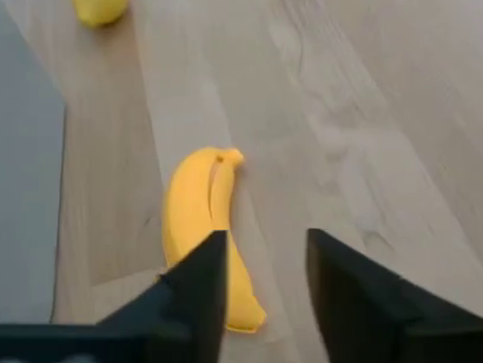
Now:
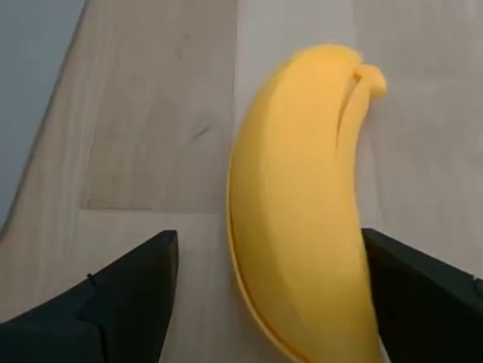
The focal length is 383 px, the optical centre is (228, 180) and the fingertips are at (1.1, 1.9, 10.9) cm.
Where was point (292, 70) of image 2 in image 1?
[178, 173]
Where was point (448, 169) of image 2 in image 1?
[295, 193]
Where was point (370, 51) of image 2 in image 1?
[237, 131]
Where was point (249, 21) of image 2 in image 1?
[160, 135]
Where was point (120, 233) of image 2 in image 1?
[118, 293]
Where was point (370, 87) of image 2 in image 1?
[232, 162]
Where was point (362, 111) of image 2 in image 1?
[228, 178]
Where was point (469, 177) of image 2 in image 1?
[308, 194]
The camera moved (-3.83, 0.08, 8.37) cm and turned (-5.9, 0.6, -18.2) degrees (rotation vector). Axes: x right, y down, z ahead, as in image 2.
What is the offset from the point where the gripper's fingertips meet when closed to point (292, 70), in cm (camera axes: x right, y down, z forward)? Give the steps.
In image 1: (178, 173)
Lens distortion: small
Without the rotation = (178, 173) rotated by (5.9, -0.6, 18.2) degrees = (184, 118)
Shift in x = 184 - 292 = -108 px
Pixels from centre = 184 - 228 = -44 px
Depth = (focal length * move right - pixels from centre * move ahead) / shift = (383 * (-3.83) - (-44) * 8.37) / (-108) = (-1466.89 - (-368.28)) / (-108) = -1098.61 / (-108) = 10.2 cm
Right of the camera = (x - centre x) * depth / focal length = (292 - 228) * 10.2 / 383 = 1.7 cm
Down from the camera = (y - centre y) * depth / focal length = (70 - 180) * 10.2 / 383 = -2.9 cm
Offset = (right, down, depth) - fingertips = (1.7, -2.9, 10.2) - (1.1, 1.9, 10.9) = (0.6, -4.8, -0.7) cm
Would the fingertips close on that exact spot? no
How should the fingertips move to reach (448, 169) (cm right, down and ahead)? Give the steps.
In image 1: (295, 193)
Lens distortion: small
Without the rotation = (295, 193) rotated by (5.9, -0.6, 18.2) degrees = (290, 174)
Shift in x = 290 - 448 = -158 px
Pixels from centre = 290 - 228 = 62 px
Depth = (focal length * move right - pixels from centre * move ahead) / shift = (383 * (-3.83) - 62 * 8.37) / (-158) = (-1466.89 - 518.94) / (-158) = -1985.83 / (-158) = 12.6 cm
Right of the camera = (x - centre x) * depth / focal length = (448 - 228) * 12.6 / 383 = 7.2 cm
Down from the camera = (y - centre y) * depth / focal length = (169 - 180) * 12.6 / 383 = -0.4 cm
Offset = (right, down, depth) - fingertips = (7.2, -0.4, 12.6) - (1.1, 1.9, 10.9) = (6.1, -2.3, 1.7) cm
Would the fingertips close on that exact spot? no
